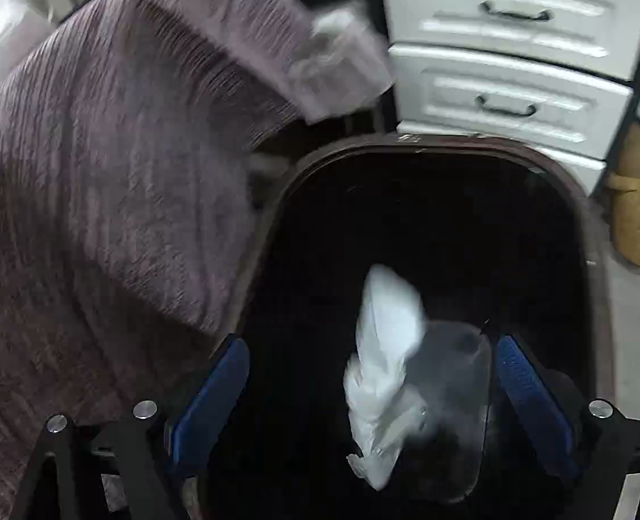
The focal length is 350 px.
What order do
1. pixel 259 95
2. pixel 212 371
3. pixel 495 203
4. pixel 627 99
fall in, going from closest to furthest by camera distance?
pixel 212 371
pixel 259 95
pixel 495 203
pixel 627 99

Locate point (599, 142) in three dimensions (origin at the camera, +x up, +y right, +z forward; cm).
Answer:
(21.2, 49.4, 45.5)

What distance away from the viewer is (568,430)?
58 mm

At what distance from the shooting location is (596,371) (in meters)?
0.12

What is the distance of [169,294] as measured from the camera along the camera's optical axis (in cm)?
16.2

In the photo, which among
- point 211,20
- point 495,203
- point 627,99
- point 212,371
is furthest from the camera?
point 627,99

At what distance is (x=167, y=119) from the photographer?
0.500ft

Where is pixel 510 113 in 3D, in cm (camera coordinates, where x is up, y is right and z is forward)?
(25.9, 32.6, 50.9)

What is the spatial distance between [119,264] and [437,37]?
56.9cm

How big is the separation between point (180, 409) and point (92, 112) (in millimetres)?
115

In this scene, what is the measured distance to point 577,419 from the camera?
0.198ft

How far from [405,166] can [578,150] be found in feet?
1.66

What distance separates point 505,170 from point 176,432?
0.752 feet

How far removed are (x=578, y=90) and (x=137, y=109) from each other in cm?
60.1

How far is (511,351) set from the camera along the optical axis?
96 mm

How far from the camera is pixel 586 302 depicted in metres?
0.15

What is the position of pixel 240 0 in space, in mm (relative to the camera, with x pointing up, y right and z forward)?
(168, -60, 181)

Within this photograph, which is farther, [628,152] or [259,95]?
[628,152]

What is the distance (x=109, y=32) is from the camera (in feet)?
0.34

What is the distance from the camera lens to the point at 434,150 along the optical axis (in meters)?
0.22

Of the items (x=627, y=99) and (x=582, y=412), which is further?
(x=627, y=99)

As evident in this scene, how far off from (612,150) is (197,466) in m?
0.74
